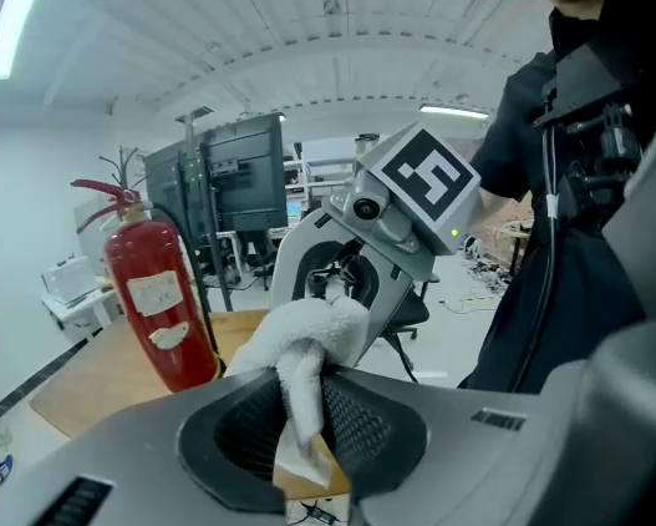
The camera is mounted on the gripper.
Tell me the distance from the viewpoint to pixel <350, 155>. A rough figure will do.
3.3 m

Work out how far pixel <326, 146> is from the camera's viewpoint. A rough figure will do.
3.3 m

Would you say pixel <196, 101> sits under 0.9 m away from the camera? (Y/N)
N

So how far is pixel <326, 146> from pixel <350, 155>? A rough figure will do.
0.5 m

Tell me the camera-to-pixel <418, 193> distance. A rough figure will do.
0.1 m

